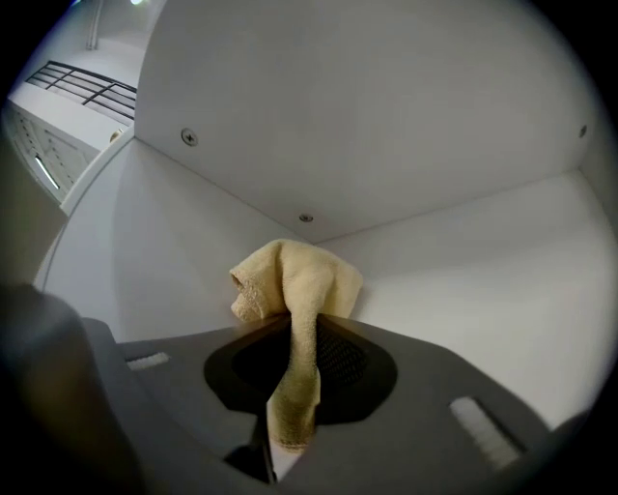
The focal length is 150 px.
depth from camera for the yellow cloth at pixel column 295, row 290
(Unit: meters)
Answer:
0.099 m.
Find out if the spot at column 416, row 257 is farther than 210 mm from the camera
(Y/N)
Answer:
N.
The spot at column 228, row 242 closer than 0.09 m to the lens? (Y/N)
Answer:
N.
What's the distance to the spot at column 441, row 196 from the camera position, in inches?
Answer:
3.9 in.
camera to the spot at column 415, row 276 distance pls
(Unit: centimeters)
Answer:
11.5 cm.
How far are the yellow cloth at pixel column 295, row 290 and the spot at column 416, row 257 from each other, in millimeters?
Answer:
114 mm.
